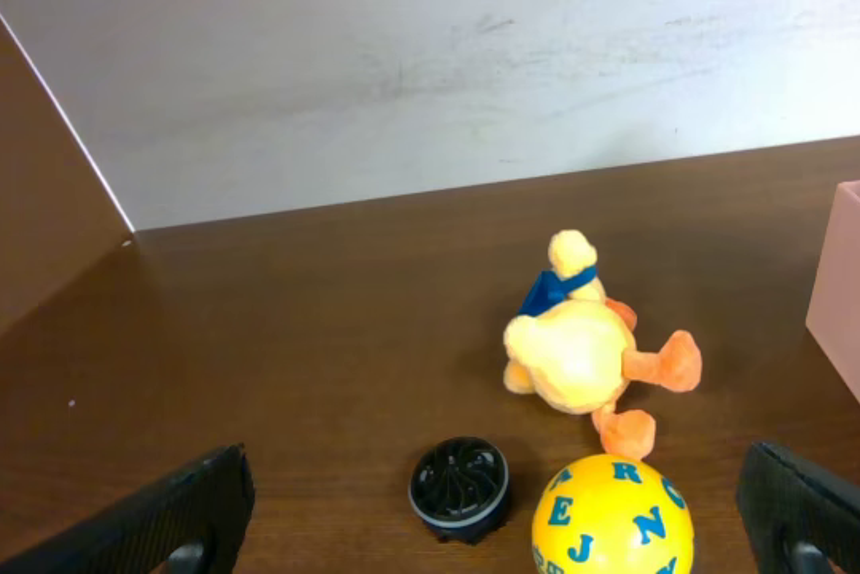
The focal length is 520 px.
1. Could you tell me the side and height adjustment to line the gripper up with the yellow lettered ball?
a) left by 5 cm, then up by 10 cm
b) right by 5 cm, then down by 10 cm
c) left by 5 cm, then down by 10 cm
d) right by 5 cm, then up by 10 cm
b)
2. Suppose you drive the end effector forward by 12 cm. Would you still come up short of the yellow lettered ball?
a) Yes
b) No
b)
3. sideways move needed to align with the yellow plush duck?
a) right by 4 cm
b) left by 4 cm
a)
